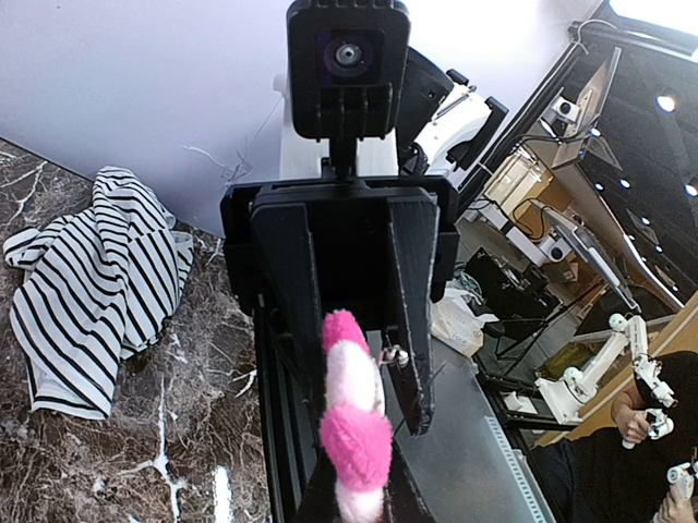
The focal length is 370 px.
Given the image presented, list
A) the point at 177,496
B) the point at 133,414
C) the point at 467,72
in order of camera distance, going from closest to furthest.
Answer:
the point at 177,496, the point at 133,414, the point at 467,72

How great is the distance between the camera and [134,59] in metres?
0.478

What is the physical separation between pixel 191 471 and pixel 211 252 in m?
0.369

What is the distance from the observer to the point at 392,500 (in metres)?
0.063

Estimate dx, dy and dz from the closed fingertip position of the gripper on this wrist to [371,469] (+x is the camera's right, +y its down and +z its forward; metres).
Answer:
(0.002, -0.016, -0.032)

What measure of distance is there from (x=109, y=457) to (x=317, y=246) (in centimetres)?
28.6

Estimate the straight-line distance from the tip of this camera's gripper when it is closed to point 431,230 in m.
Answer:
0.079

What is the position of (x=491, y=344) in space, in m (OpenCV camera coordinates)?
(1.419, 0.840, 3.395)

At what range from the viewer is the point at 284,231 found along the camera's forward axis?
12.7 cm

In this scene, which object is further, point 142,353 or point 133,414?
point 142,353

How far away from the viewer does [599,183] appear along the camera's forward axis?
16.037ft

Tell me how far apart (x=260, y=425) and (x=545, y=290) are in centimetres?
413.7

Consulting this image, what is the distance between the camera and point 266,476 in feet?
1.114

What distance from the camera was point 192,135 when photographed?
57.4 centimetres

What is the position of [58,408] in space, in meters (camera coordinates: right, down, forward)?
(-0.252, 0.131, 0.243)

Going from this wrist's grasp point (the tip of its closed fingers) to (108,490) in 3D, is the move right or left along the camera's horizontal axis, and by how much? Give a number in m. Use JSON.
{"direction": "left", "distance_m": 0.201}

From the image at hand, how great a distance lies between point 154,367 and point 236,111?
41.7cm

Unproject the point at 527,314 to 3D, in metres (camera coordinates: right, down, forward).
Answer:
(1.866, 0.573, 3.510)

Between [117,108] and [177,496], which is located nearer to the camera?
[177,496]

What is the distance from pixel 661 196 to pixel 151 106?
5.350m

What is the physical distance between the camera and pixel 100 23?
1.401 feet

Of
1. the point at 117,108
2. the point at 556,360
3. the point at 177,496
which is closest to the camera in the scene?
the point at 177,496

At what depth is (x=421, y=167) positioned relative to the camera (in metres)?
0.303

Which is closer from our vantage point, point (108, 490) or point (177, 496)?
point (108, 490)

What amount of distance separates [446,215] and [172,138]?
559 millimetres

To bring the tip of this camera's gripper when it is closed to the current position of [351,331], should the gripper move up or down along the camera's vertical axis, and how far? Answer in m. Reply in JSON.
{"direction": "up", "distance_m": 0.036}

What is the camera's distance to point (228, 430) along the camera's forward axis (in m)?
0.358
